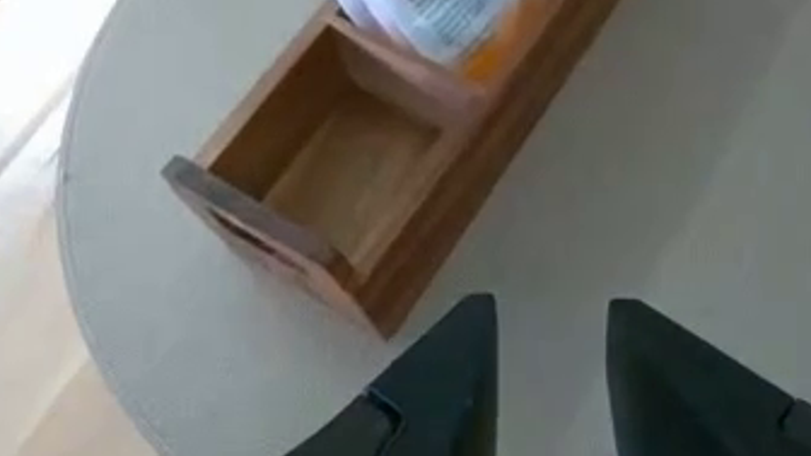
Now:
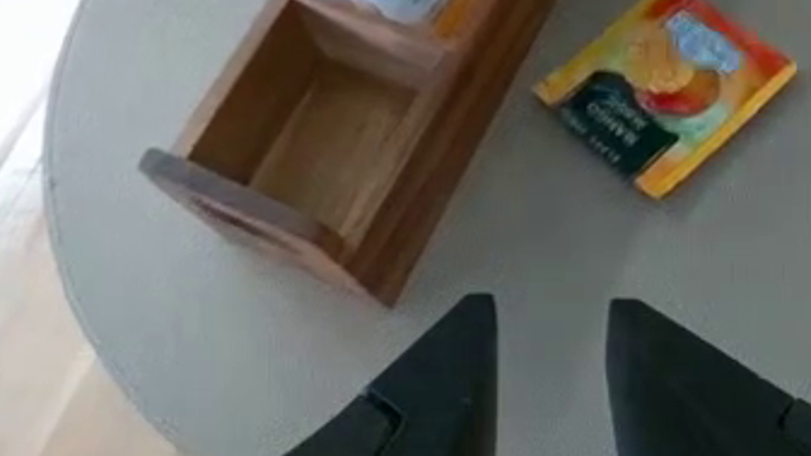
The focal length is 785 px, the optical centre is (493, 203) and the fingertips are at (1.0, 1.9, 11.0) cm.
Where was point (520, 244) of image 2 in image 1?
[525, 288]
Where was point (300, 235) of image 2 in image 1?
[312, 258]
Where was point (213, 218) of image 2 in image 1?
[227, 231]
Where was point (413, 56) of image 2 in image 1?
[442, 96]
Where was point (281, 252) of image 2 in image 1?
[289, 272]
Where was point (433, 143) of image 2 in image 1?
[450, 184]
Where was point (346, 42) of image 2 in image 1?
[378, 74]
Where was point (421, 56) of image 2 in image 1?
[449, 97]
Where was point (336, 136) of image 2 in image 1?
[356, 166]
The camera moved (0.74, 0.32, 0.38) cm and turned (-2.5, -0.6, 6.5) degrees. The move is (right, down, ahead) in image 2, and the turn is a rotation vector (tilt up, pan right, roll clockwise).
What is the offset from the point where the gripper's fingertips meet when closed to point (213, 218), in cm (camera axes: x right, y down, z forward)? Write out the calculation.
Match in image 1: (227, 231)
Lens distortion: small
Without the rotation = (227, 231) rotated by (2.5, 0.6, -6.5) degrees = (239, 226)
Parallax in x = 239 - 213 = 26 px
Pixels from centre = 239 - 493 = -254 px
Depth = (focal length * move right - pixels from centre * move ahead) / parallax = (785 * 0.74 - (-254) * 0.38) / 26 = (580.9 - (-96.52)) / 26 = 677.42 / 26 = 26.1 cm
Right of the camera = (x - centre x) * depth / focal length = (213 - 493) * 26.1 / 785 = -9.3 cm
Down from the camera = (y - centre y) * depth / focal length = (218 - 203) * 26.1 / 785 = 0.5 cm
Offset = (right, down, depth) - fingertips = (-9.3, 0.5, 26.1) - (1.0, 1.9, 11.0) = (-10.3, -1.4, 15.1) cm
Would the fingertips close on that exact spot? no
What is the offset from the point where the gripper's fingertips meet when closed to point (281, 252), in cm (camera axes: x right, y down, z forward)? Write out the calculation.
Match in image 1: (289, 272)
Lens distortion: small
Without the rotation = (289, 272) rotated by (2.5, 0.6, -6.5) degrees = (306, 260)
Parallax in x = 306 - 281 = 25 px
Pixels from centre = 306 - 493 = -187 px
Depth = (focal length * move right - pixels from centre * move ahead) / parallax = (785 * 0.74 - (-187) * 0.38) / 25 = (580.9 - (-71.06)) / 25 = 651.96 / 25 = 26.1 cm
Right of the camera = (x - centre x) * depth / focal length = (281 - 493) * 26.1 / 785 = -7.0 cm
Down from the camera = (y - centre y) * depth / focal length = (252 - 203) * 26.1 / 785 = 1.6 cm
Offset = (right, down, depth) - fingertips = (-7.0, 1.6, 26.1) - (1.0, 1.9, 11.0) = (-8.0, -0.3, 15.1) cm
Would the fingertips close on that exact spot? no
